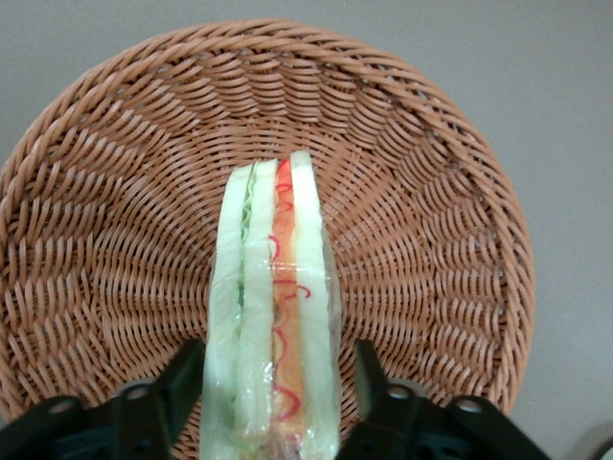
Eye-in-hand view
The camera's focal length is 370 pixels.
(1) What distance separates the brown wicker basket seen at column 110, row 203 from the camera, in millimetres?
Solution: 231 millimetres
